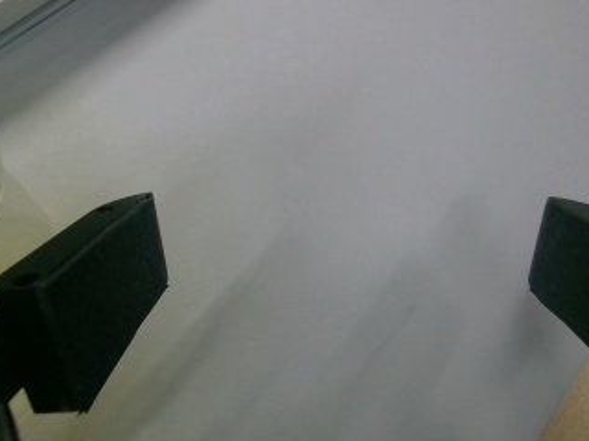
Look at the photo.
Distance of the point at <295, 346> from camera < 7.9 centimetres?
no

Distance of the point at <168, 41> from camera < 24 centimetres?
yes

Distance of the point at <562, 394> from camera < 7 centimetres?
no

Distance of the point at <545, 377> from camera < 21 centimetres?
yes

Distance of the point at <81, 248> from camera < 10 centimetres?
yes

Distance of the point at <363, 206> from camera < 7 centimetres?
no

